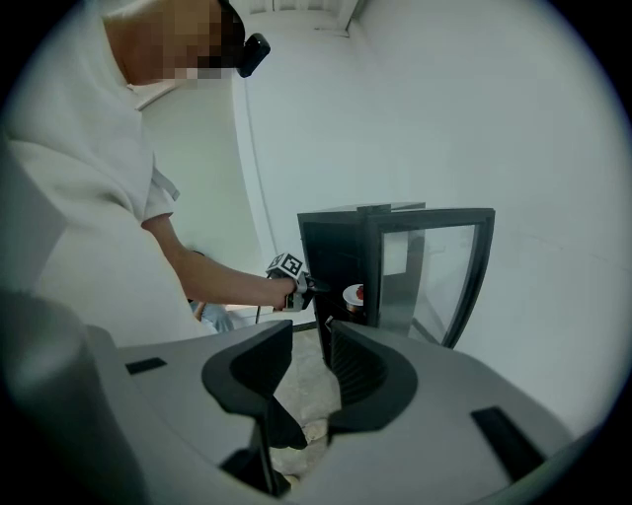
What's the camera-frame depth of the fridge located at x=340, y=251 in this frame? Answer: 64.5 centimetres.
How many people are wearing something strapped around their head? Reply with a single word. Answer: One
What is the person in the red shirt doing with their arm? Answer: The shirt is white; they're reaching forward.
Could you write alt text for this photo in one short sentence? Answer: A person in a white top reaches a gripping tool toward a small black cabinet with its glass door open.
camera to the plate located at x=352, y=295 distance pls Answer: 63.6 centimetres.
